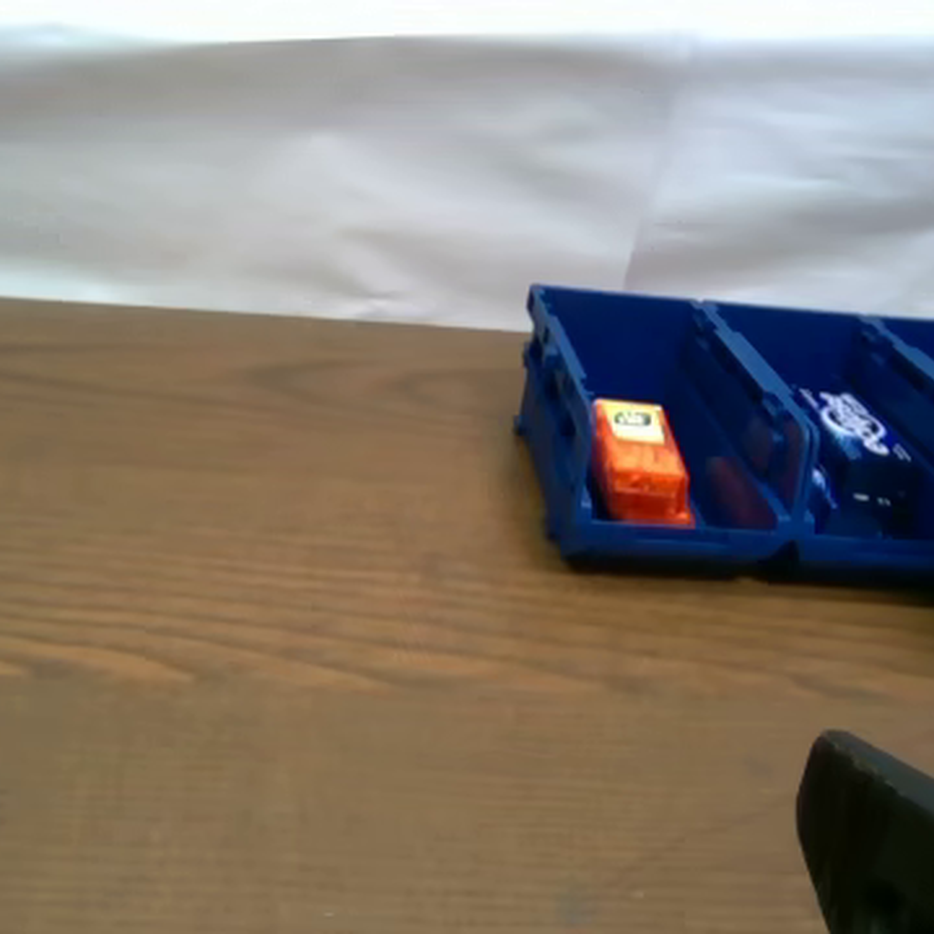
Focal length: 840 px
Can you tell how far the orange box at (639, 468) is from the camera? Roughly is fine.
0.39 m
Out of the white sheet at (304, 156) and the blue box at (605, 333), which one is the farther away?
the white sheet
To pick up the orange box at (639, 468), how wide is it across? Roughly is fine.
0.04 m
Find the real distance, not the image one, between the white sheet at (304, 156) and the orange box at (639, 468). Roughly is fine.
0.32 m
